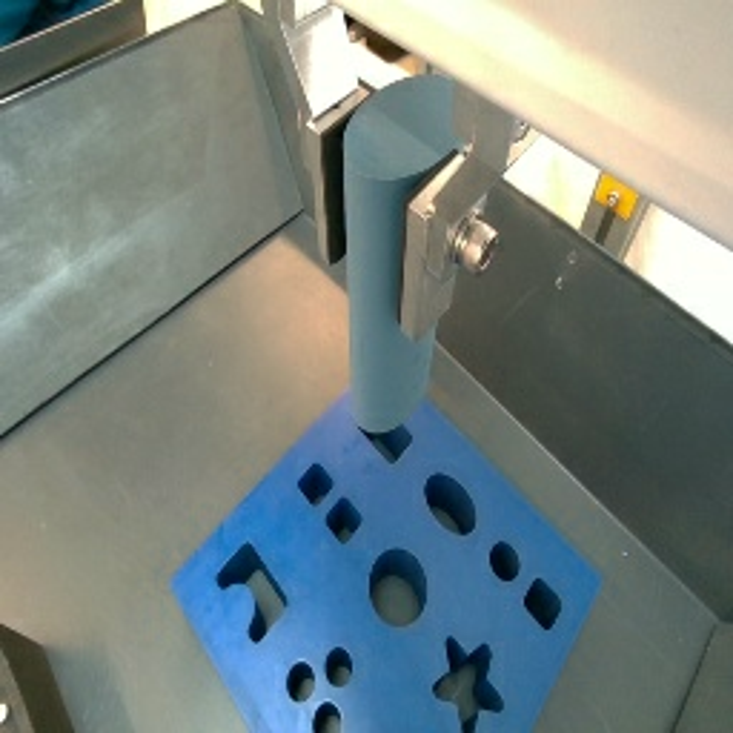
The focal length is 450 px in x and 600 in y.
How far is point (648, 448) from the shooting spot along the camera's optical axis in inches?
14.25

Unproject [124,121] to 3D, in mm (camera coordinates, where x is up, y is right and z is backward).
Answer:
(200, -254, -481)

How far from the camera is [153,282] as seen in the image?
500 millimetres

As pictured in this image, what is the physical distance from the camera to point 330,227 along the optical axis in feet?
0.468

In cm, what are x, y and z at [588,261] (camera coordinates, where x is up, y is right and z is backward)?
(6.2, 18.2, -35.2)

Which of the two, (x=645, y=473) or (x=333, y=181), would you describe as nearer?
(x=333, y=181)

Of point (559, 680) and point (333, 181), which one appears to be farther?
point (559, 680)

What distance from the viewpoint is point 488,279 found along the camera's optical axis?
42.2 cm

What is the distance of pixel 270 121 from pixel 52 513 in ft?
1.331

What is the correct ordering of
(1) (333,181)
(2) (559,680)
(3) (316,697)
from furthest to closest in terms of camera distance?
(2) (559,680), (3) (316,697), (1) (333,181)

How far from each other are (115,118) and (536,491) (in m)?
0.519

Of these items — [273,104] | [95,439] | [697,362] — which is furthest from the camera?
[273,104]

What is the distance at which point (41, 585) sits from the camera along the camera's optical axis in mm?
372

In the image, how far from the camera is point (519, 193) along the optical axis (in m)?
0.375

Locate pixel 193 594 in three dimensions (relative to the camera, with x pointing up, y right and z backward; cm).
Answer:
(-12.3, -11.8, -31.9)

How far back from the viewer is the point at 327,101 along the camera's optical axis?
0.411 feet

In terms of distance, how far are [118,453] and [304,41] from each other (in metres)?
0.401

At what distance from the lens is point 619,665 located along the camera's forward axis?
0.348 meters

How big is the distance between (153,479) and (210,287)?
0.617 ft

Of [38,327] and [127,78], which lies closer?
[38,327]

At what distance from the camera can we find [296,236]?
571mm

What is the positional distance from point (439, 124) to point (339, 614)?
269 millimetres

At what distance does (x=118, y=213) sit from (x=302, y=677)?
0.400 metres
